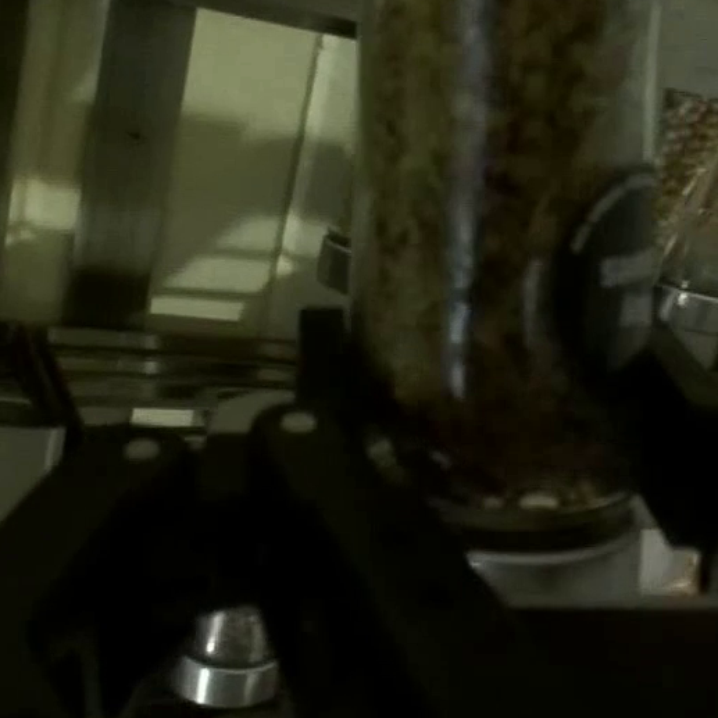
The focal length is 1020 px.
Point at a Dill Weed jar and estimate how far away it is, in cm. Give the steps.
Pixel: (503, 214)
Edges: (354, 231), (651, 236)
Apparent size = sqrt((651 - 354)^2 + (236 - 231)^2) = 297 px
True size: about 4.2 cm
Depth = focal length * true size / apparent size = 1020 * 4.2 / 297 = 14.4 cm
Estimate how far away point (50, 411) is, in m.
0.25
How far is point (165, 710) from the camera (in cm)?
34.8
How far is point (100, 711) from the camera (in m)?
0.10
